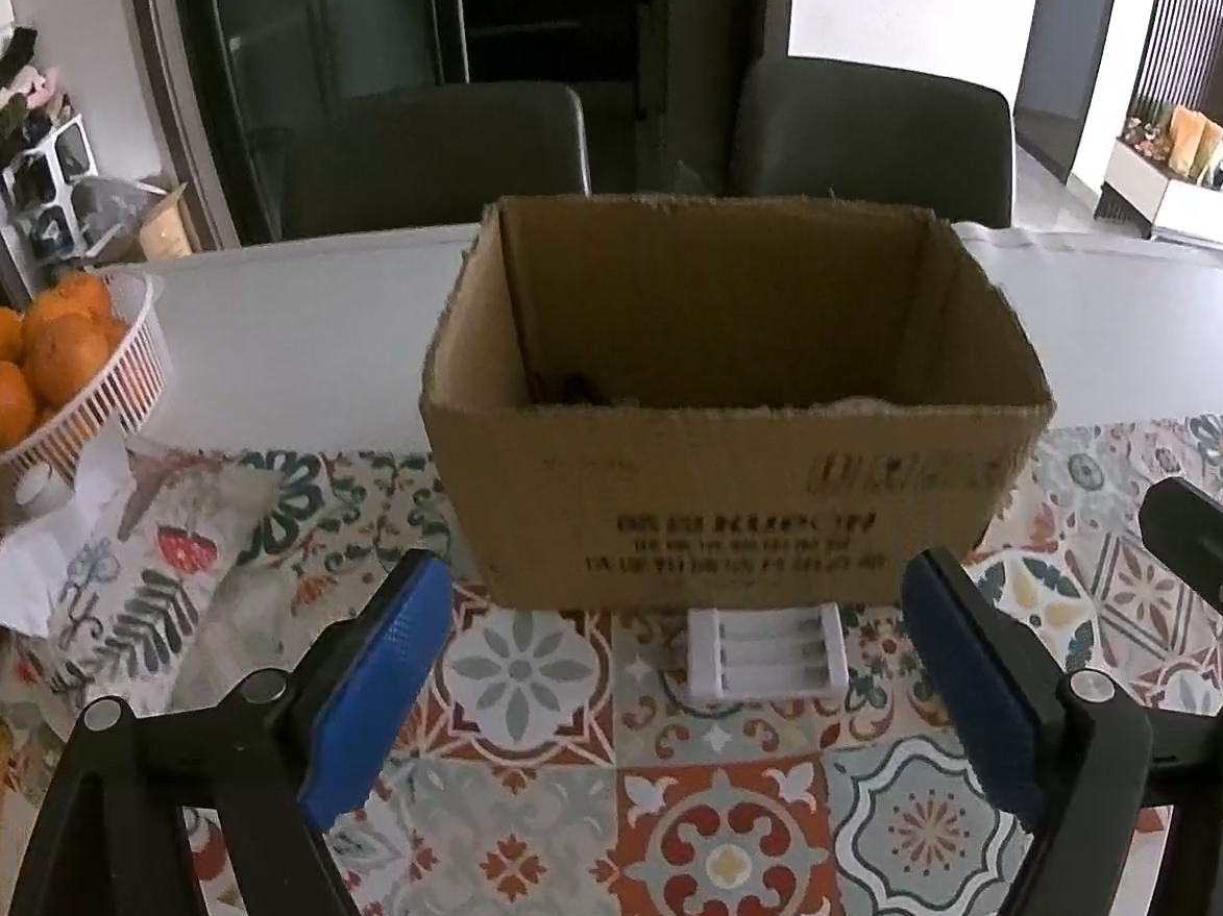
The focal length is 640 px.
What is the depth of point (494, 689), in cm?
27.5
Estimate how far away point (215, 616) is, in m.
0.282
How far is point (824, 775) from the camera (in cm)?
24.6
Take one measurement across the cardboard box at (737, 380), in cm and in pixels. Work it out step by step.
Physical size ≈ 19.8 cm
Edge pixels: (737, 200), (737, 607)
Apparent size = 607 - 200 = 407 px
